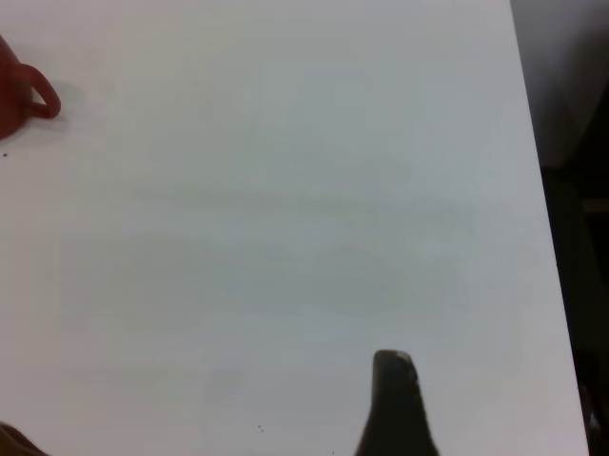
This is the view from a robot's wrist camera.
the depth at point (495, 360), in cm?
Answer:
I'd estimate 48.5 centimeters.
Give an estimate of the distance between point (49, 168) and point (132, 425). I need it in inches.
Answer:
Roughly 10.3 inches in a straight line.
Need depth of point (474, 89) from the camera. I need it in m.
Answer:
0.629 meters from the camera.
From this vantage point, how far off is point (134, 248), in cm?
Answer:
Estimated at 52.3 centimeters.
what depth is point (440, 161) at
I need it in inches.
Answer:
22.9 inches, roughly.
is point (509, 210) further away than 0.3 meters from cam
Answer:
yes
